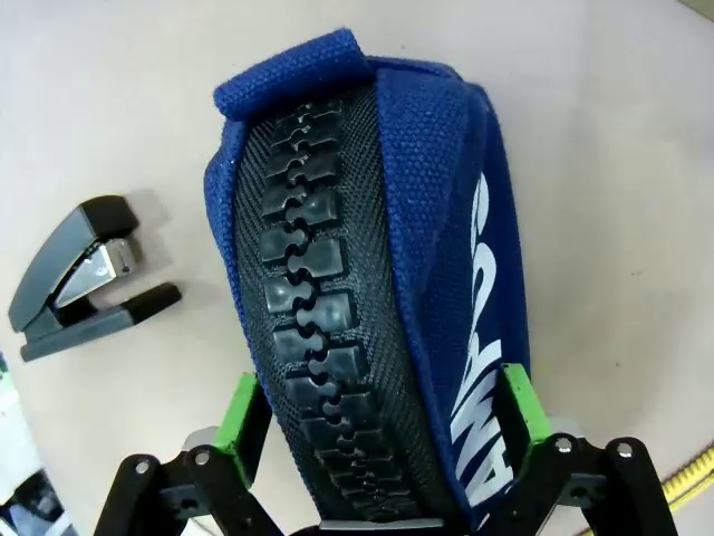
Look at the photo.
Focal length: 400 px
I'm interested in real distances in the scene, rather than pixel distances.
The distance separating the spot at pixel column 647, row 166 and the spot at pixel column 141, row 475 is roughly 18 cm.
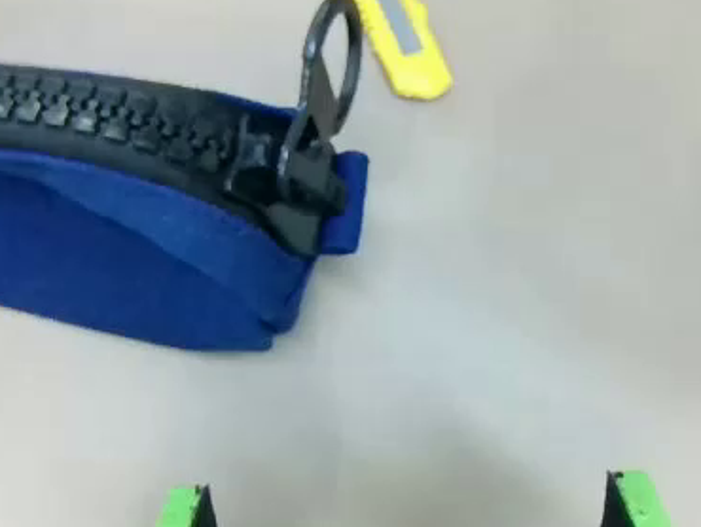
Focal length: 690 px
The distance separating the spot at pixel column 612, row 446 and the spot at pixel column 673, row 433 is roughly 3 cm.
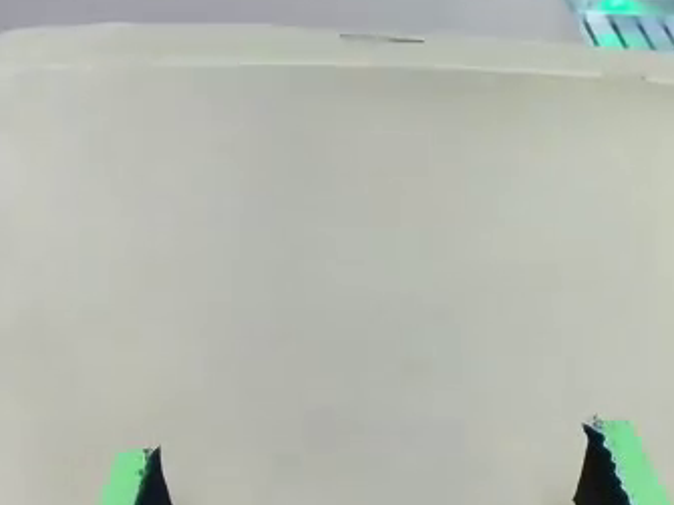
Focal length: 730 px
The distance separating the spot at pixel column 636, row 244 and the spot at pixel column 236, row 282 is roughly 13 cm.
